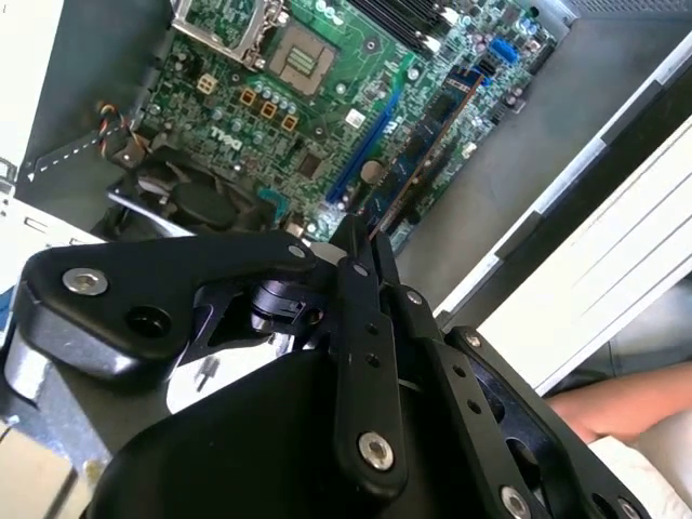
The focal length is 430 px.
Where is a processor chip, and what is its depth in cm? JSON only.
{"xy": [301, 62], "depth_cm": 32.2}
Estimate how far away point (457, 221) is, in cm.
33.7
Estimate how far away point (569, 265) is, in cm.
43.9
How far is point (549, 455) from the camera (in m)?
0.089
